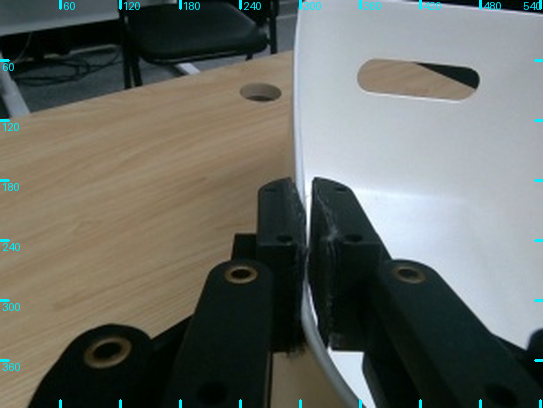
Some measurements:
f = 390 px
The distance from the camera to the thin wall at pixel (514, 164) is eleven inches.
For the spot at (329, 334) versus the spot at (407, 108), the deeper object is the spot at (407, 108).
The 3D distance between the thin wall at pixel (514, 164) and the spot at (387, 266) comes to ten inches.
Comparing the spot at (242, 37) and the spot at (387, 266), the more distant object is the spot at (242, 37).
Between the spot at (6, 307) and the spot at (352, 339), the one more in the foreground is the spot at (352, 339).
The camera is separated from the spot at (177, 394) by two inches.
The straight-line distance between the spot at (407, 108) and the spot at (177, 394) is eleven inches.
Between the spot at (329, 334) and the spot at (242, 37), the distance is forty-three inches.
